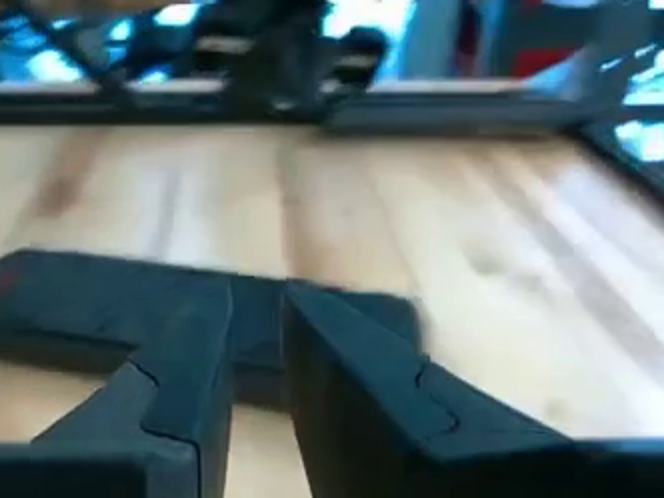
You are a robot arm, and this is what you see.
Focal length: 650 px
Distance (pixel column 67, row 161, pixel column 319, row 63) (inches): 10.8
viewer distance to pixel column 67, row 161 (inches): 24.3
sensor-to-pixel column 319, row 63 distance (inches): 21.4
distance camera to pixel column 279, row 363 (inches): 14.0
camera depth of pixel column 617, row 375 (inches): 16.3
3D distance between pixel column 27, row 457 and pixel column 33, row 323 (inches): 14.4
pixel column 321, row 383 depth from viewpoint (inches): 3.4
